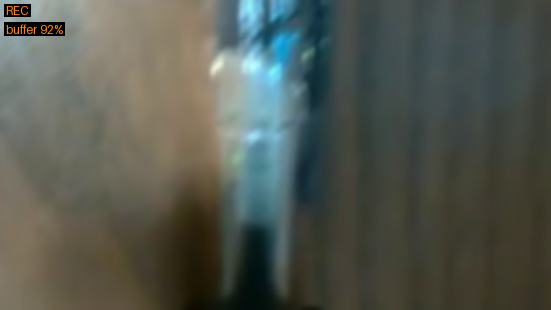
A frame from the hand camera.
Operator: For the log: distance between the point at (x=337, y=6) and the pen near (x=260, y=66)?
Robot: 1.3 centimeters
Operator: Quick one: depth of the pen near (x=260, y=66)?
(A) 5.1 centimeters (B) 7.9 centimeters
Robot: B
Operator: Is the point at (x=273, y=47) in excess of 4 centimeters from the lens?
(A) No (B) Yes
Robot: B
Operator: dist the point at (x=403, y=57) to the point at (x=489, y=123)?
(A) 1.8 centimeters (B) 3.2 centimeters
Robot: A
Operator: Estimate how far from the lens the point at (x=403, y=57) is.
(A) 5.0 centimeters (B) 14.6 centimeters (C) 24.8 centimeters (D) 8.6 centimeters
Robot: D
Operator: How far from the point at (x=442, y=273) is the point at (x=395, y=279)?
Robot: 0.8 centimeters
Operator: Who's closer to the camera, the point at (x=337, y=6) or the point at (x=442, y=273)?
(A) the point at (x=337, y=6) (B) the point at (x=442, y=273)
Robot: A
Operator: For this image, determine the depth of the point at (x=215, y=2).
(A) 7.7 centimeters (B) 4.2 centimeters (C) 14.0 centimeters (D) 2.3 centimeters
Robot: A
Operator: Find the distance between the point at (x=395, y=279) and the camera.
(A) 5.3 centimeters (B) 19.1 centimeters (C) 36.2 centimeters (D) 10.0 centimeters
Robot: D
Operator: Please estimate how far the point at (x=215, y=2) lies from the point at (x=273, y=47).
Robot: 0.9 centimeters
